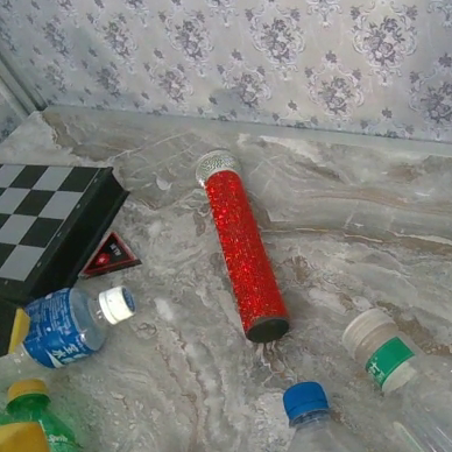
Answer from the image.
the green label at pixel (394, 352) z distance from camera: 31.1 cm
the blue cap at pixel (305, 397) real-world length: 2.9 cm
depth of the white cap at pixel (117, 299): 40.1 cm
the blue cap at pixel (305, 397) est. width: 2.0 cm
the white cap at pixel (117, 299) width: 2.9 cm
